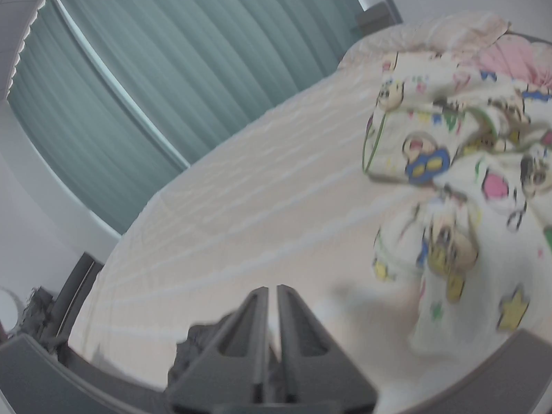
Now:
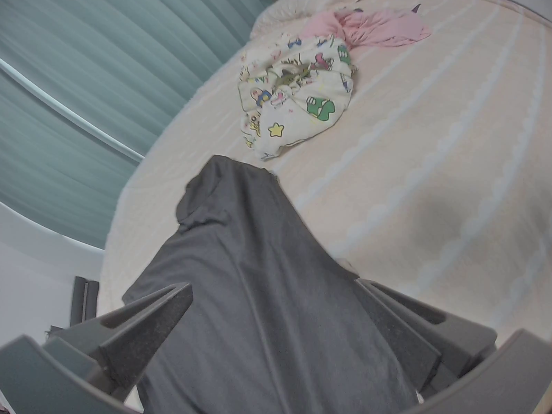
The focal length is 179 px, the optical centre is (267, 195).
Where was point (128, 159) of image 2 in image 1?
[173, 163]
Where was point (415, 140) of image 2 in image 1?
out of view
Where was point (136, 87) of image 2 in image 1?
[201, 92]
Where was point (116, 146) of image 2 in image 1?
[164, 146]
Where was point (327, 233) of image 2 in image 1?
out of view
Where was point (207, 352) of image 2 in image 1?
out of view
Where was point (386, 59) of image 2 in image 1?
out of view
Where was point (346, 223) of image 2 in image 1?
out of view
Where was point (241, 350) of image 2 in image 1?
out of view
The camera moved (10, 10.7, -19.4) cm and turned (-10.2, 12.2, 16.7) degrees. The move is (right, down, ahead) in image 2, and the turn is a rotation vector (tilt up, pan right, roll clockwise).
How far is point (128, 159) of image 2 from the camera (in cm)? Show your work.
Same point in image 1: (173, 163)
Lens distortion: too large to triangulate
Estimated depth: about 134.0 cm
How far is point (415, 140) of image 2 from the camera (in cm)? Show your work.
Same point in image 1: out of view, so can't triangulate
Estimated depth: about 16.7 cm
